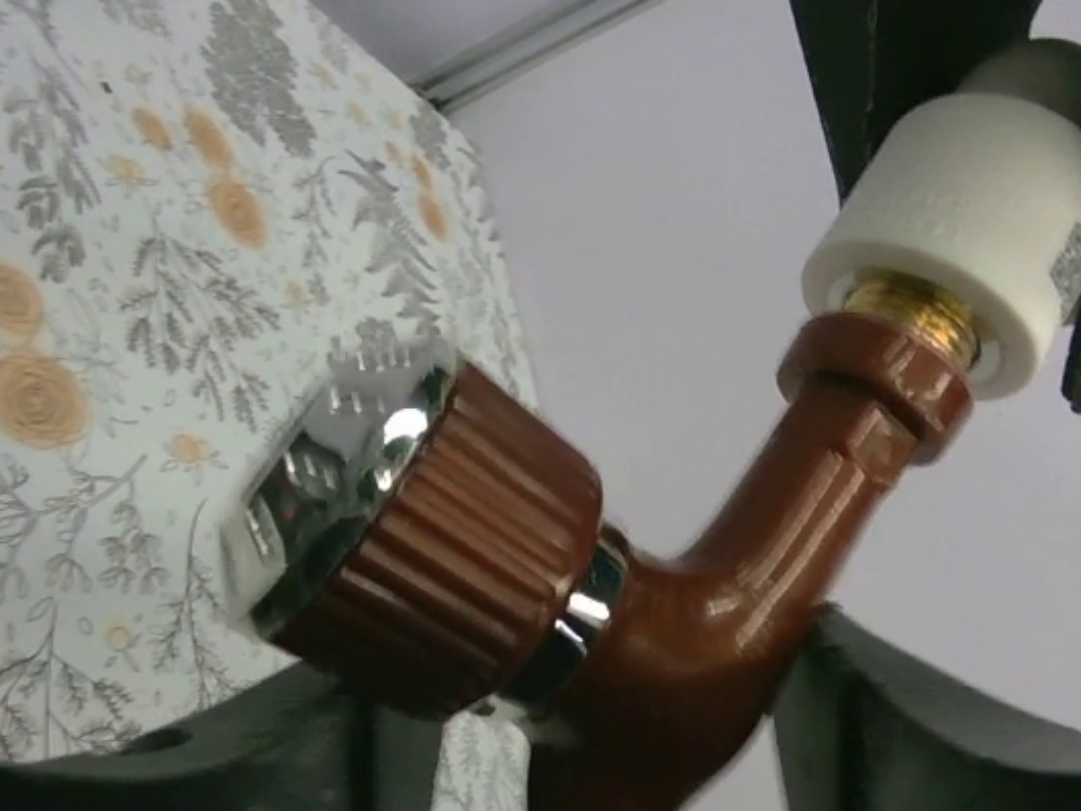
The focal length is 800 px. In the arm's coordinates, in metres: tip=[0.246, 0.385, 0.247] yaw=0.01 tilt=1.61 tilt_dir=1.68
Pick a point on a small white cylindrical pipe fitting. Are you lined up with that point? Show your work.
Small white cylindrical pipe fitting: pixel (977, 199)
Where the gripper would land if lowered vertically: left of the picture
Error right in the picture ≈ -0.042 m, after correcting for the viewing angle (in raw pixels, the point is right of the landing spot)
Error up in the picture ≈ 0.011 m
Picture right, in the arm's axes = (cos(yaw), sin(yaw)) = (cos(0.01), sin(0.01)) = (1.000, 0.010)
Picture up, in the arm's axes = (-sin(yaw), cos(yaw)) = (-0.010, 1.000)
Move = error right * picture right + error up * picture up = -0.042 * (1.000, 0.010) + 0.011 * (-0.010, 1.000) = (-0.042, 0.011) m
Goal = tip + move = (0.246, 0.385) + (-0.042, 0.011) = (0.204, 0.396) m
Distance to move = sqrt((-0.042)^2 + 0.011^2) = 0.043 m
Lined up (within 0.02 m)? 0.043 >= 0.02, so no
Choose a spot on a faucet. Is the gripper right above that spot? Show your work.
Faucet: pixel (424, 542)
Where the gripper would land if lowered vertically: left of the picture
Error right in the picture ≈ -0.060 m, after correcting for the viewing angle (in raw pixels, the point is right of the landing spot)
Error up in the picture ≈ -0.040 m
Picture right, in the arm's axes = (cos(yaw), sin(yaw)) = (cos(0.01), sin(0.01)) = (1.000, 0.010)
Picture up, in the arm's axes = (-sin(yaw), cos(yaw)) = (-0.010, 1.000)
Move = error right * picture right + error up * picture up = -0.060 * (1.000, 0.010) + (-0.040) * (-0.010, 1.000) = (-0.060, -0.041) m
Goal = tip + move = (0.246, 0.385) + (-0.060, -0.041) = (0.186, 0.344) m
Distance to move = sqrt((-0.060)^2 + (-0.041)^2) = 0.073 m
Lined up (within 0.02 m)? 0.073 >= 0.02, so no
